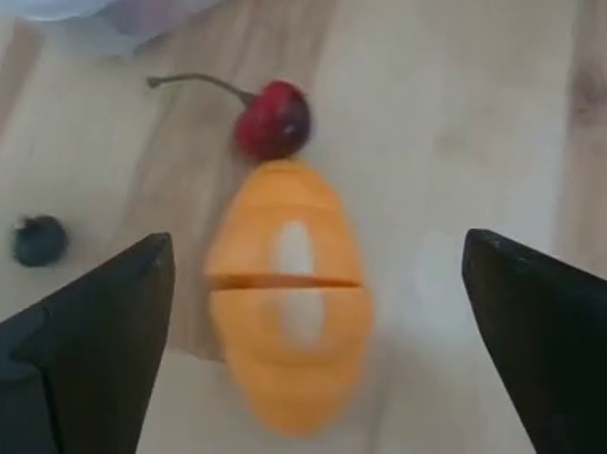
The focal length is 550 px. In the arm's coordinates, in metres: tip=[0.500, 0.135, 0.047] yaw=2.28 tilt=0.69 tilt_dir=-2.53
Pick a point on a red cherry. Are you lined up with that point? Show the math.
Red cherry: at (276, 120)
Going straight down, the gripper lands at: (307, 265)
Error right in the picture ≈ -0.006 m
Error up in the picture ≈ 0.046 m
Picture right, in the arm's axes = (cos(yaw), sin(yaw)) = (cos(2.28), sin(2.28)) = (-0.651, 0.759)
Picture up, in the arm's axes = (-sin(yaw), cos(yaw)) = (-0.759, -0.651)
Move = error right × picture right + error up × picture up = -0.006 × (-0.651, 0.759) + 0.046 × (-0.759, -0.651) = (-0.031, -0.035) m
Goal = tip + move = (0.500, 0.135) + (-0.031, -0.035) = (0.469, 0.100) m
Length of the move = √((-0.031)² + (-0.035)²) = 0.047 m
Lined up (within 0.02 m)? 0.047 ≥ 0.02, so no
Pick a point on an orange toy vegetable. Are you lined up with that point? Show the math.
Orange toy vegetable: at (287, 292)
Going straight down, the gripper lands at: (307, 265)
Error right in the picture ≈ -0.005 m
Error up in the picture ≈ -0.005 m
Picture right, in the arm's axes = (cos(yaw), sin(yaw)) = (cos(2.28), sin(2.28)) = (-0.651, 0.759)
Picture up, in the arm's axes = (-sin(yaw), cos(yaw)) = (-0.759, -0.651)
Move = error right × picture right + error up × picture up = -0.005 × (-0.651, 0.759) + (-0.005) × (-0.759, -0.651) = (0.007, -0.001) m
Goal = tip + move = (0.500, 0.135) + (0.007, -0.001) = (0.507, 0.134) m
Length of the move = √(0.007² + (-0.001)²) = 0.007 m
Lined up (within 0.02 m)? 0.007 < 0.02, so yes
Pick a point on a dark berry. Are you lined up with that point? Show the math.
Dark berry: at (38, 239)
Going straight down, the gripper lands at: (307, 265)
Error right in the picture ≈ -0.072 m
Error up in the picture ≈ 0.010 m
Picture right, in the arm's axes = (cos(yaw), sin(yaw)) = (cos(2.28), sin(2.28)) = (-0.651, 0.759)
Picture up, in the arm's axes = (-sin(yaw), cos(yaw)) = (-0.759, -0.651)
Move = error right × picture right + error up × picture up = -0.072 × (-0.651, 0.759) + 0.010 × (-0.759, -0.651) = (0.039, -0.061) m
Goal = tip + move = (0.500, 0.135) + (0.039, -0.061) = (0.539, 0.074) m
Length of the move = √(0.039² + (-0.061)²) = 0.072 m
Lined up (within 0.02 m)? 0.072 ≥ 0.02, so no
